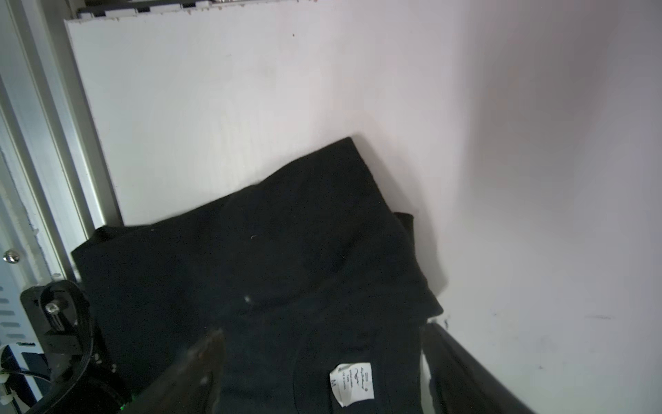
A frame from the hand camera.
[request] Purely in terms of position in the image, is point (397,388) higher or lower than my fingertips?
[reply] Lower
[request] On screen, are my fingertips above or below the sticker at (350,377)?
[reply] Above
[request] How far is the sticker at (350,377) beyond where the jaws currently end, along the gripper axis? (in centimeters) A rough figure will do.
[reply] 4 centimeters
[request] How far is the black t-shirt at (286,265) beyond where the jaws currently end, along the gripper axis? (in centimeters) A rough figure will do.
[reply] 5 centimeters
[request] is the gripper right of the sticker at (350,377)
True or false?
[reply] False
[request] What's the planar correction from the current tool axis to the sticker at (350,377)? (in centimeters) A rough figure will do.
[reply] 2 centimeters to the right, 10 centimeters down
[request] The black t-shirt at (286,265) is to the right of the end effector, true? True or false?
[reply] False
